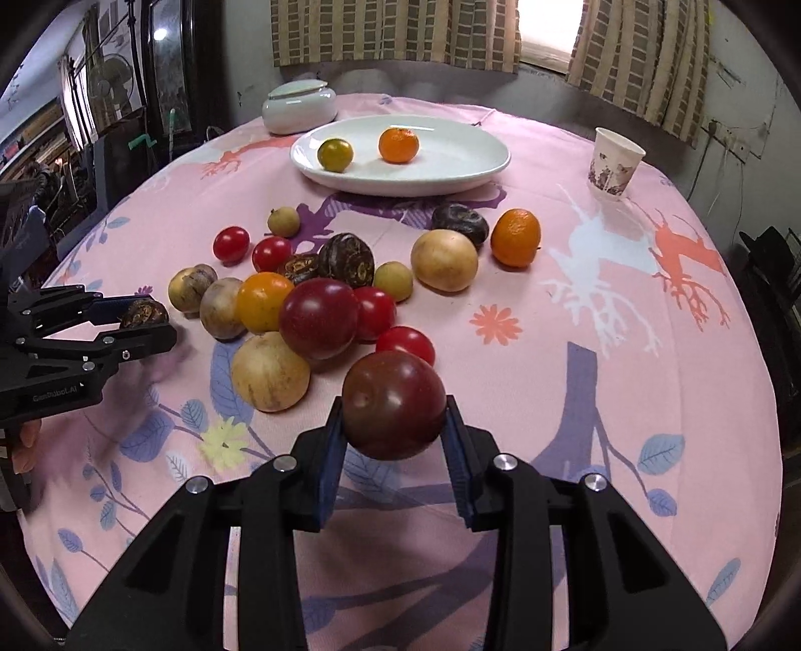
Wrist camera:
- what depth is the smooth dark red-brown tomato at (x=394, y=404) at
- I'd say 95 mm.
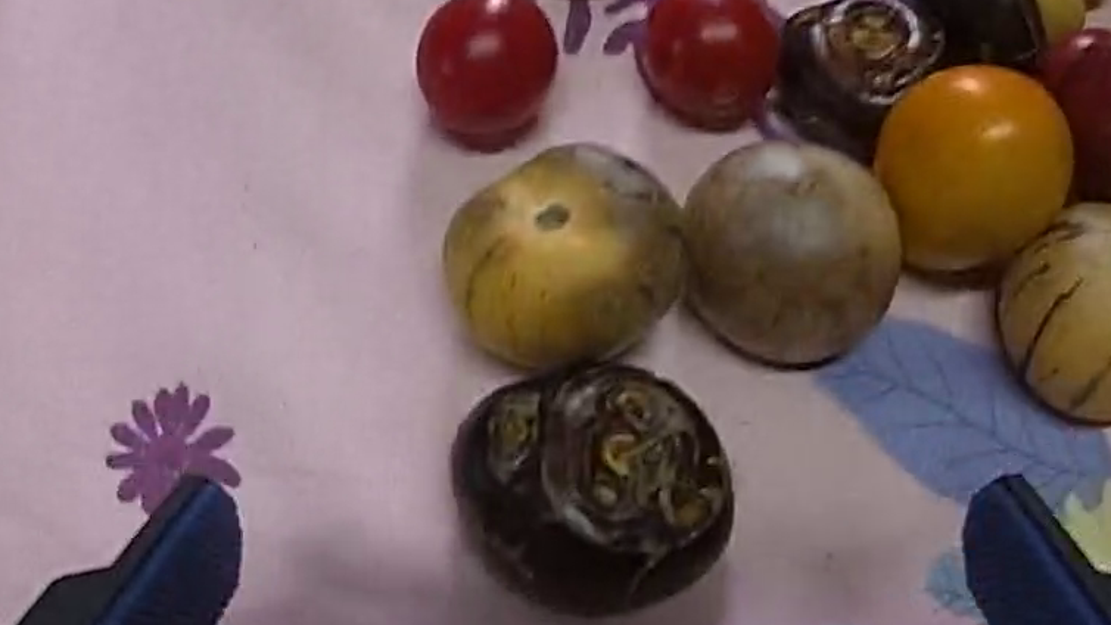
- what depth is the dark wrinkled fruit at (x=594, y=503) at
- I'd say 125 mm.
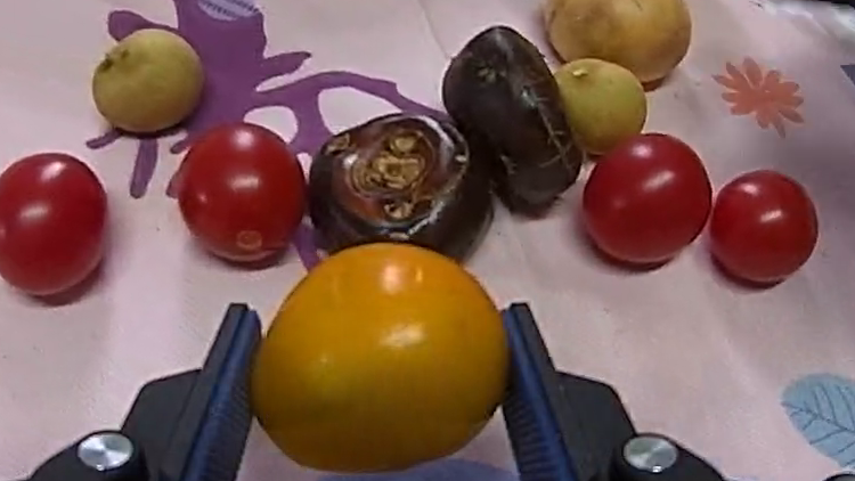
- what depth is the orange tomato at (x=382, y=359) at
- I'd say 95 mm.
